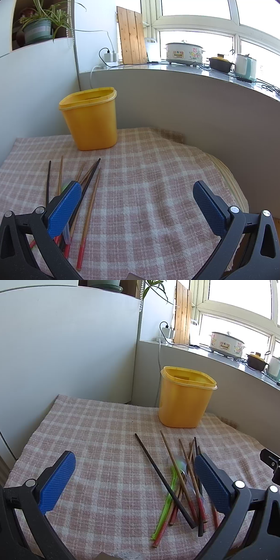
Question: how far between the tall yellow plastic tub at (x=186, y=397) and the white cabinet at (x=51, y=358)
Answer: About 44.8 cm.

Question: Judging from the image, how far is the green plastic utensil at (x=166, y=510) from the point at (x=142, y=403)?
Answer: About 59.5 cm.

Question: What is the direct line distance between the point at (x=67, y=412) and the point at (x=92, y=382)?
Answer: About 26.4 cm.

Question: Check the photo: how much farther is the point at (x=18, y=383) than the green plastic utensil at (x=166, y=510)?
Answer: About 14.1 cm.

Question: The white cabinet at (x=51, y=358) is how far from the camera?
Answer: About 39.8 cm.

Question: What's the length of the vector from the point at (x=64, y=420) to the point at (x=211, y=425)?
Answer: About 42.5 cm.

